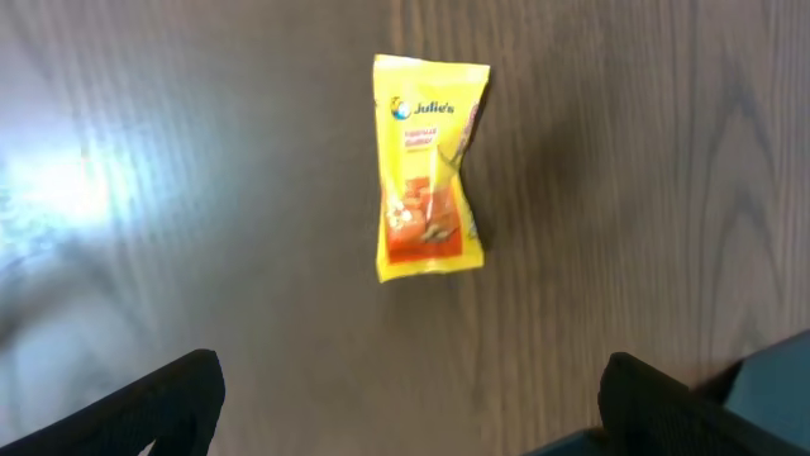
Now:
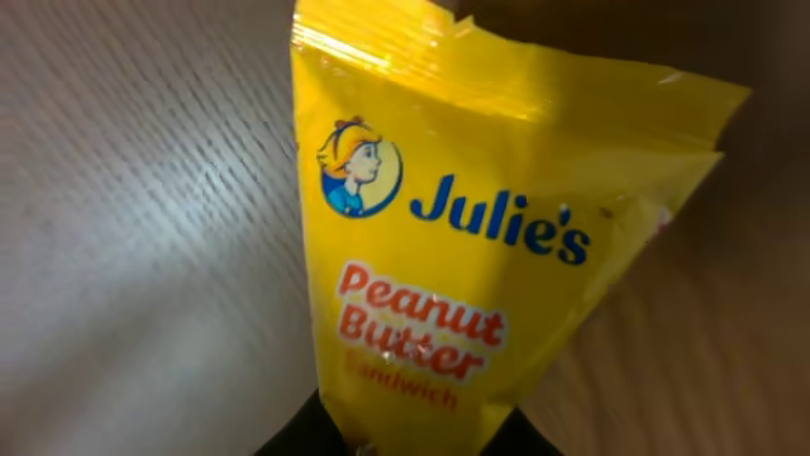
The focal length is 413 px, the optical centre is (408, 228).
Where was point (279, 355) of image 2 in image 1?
[322, 272]
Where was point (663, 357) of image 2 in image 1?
[516, 329]
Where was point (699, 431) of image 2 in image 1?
[525, 379]
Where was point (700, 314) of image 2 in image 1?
[537, 309]
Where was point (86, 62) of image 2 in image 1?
[293, 91]
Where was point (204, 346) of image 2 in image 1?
[282, 255]
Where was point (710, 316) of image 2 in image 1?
[541, 311]
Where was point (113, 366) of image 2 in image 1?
[220, 252]
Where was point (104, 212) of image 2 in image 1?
[263, 163]
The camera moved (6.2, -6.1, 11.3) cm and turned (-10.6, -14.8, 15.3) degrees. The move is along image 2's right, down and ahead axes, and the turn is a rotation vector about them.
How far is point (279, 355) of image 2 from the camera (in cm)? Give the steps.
In image 1: (322, 272)
Lens distortion: small
Without the rotation = (322, 272) rotated by (10.6, 14.8, -15.3) degrees = (433, 202)
Disparity in x = 433 - 279 = 154 px
Pixels from centre = 433 - 408 = 25 px
Depth = (focal length * move right - pixels from centre * move ahead) / disparity = (413 * 6.2 - 25 * 11.3) / 154 = (2560.6 - 282.5) / 154 = 2278.1 / 154 = 14.8 cm
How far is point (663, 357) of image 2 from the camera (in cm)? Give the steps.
In image 1: (516, 329)
Lens distortion: small
Without the rotation = (516, 329) rotated by (10.6, 14.8, -15.3) degrees = (652, 208)
Disparity in y = 208 - 357 = -149 px
Pixels from centre = 208 - 228 = -20 px
Depth = (focal length * move down - pixels from centre * move ahead) / disparity = (413 * (-6.1) - (-20) * 11.3) / (-149) = (-2519.3 - (-226)) / (-149) = -2293.3 / (-149) = 15.4 cm
